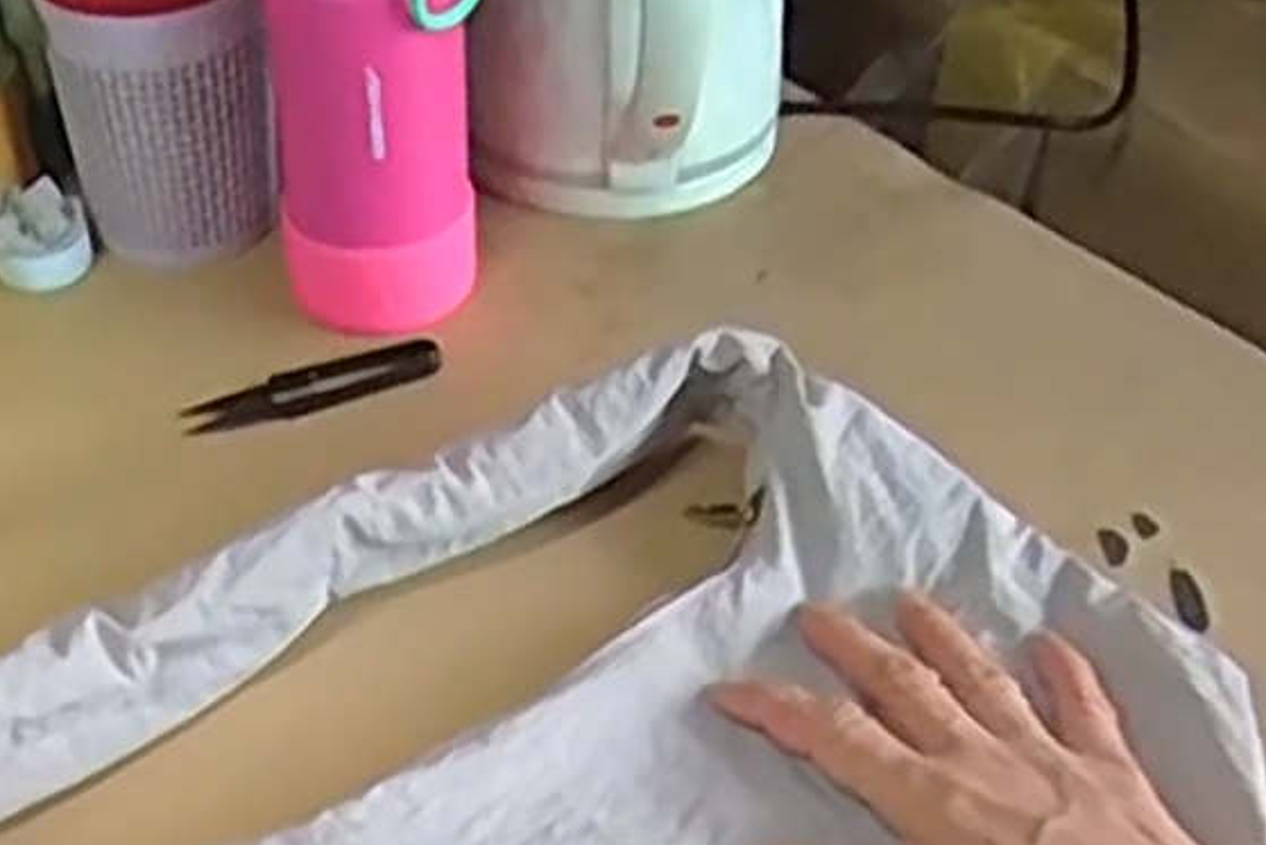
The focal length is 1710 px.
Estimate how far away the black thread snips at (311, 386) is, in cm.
65.8
